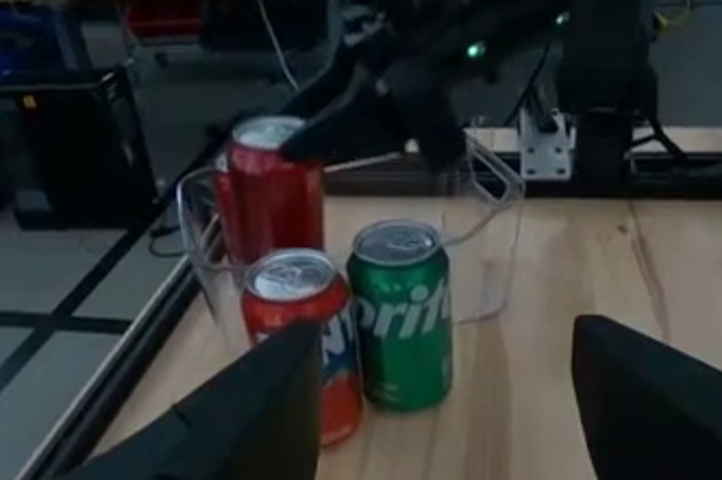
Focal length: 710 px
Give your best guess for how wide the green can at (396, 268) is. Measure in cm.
~5.9 cm.
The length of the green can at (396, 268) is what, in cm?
~12.6 cm.
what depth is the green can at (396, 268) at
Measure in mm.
~422 mm.
